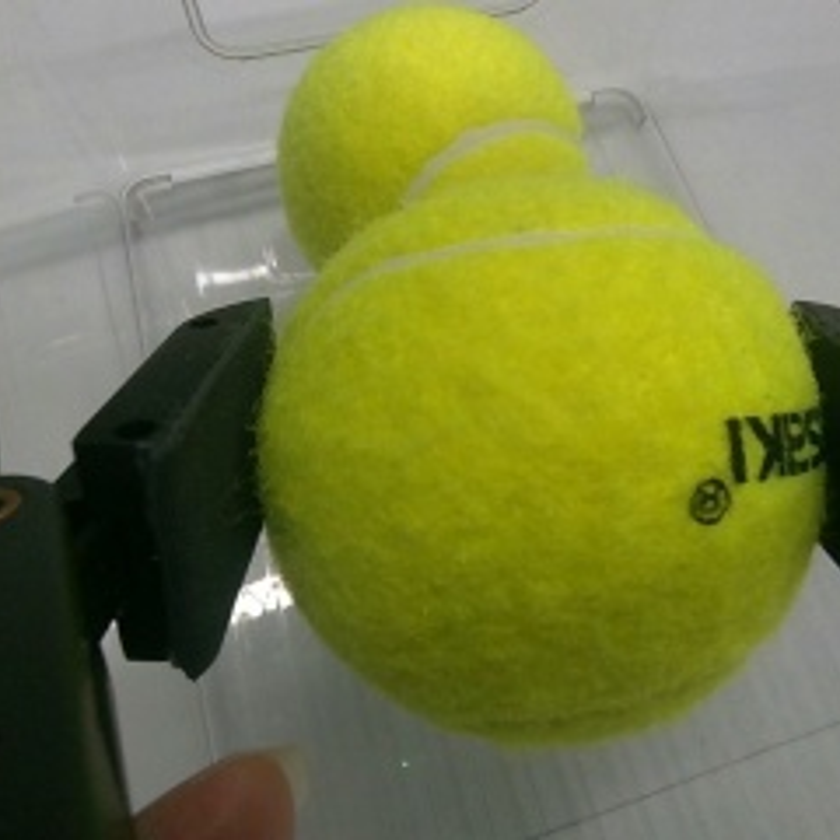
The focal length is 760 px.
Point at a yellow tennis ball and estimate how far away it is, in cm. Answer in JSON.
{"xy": [533, 474], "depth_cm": 7.4}
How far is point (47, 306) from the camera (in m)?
0.196
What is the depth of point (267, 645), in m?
0.161
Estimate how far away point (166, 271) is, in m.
0.201
